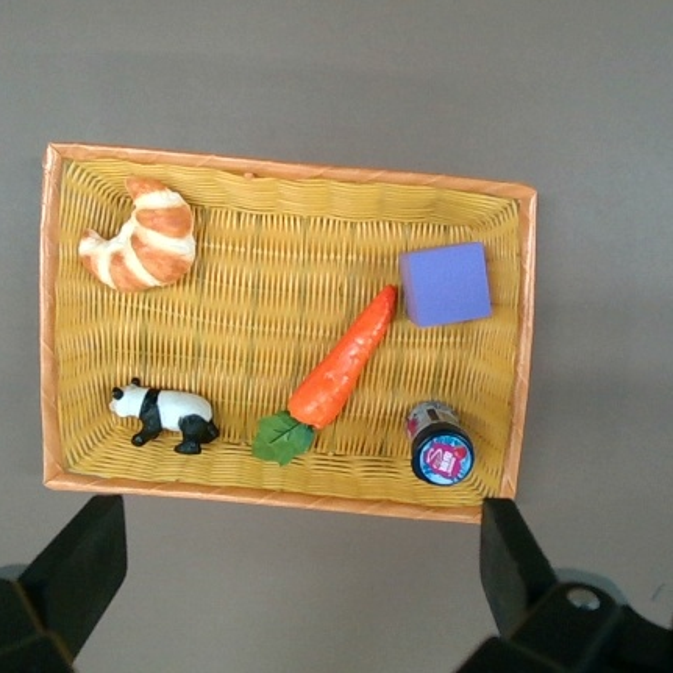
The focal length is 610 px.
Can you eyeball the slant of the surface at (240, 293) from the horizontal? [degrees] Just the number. 1
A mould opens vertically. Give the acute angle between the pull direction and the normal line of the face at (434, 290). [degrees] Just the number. 2
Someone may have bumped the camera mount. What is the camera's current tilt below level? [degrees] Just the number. 82
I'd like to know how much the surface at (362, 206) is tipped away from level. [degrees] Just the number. 65
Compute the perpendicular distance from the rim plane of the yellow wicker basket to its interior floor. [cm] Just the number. 6
